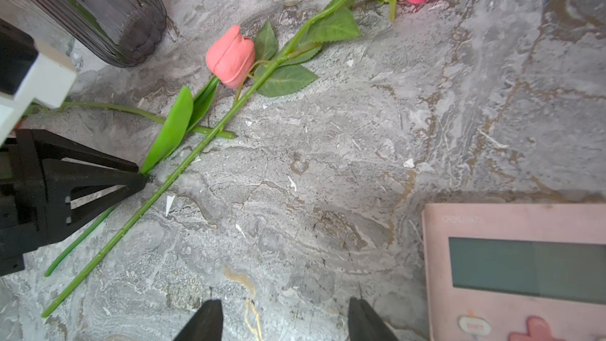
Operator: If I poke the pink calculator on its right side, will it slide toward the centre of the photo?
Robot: yes
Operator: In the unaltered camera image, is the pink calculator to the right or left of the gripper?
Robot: right
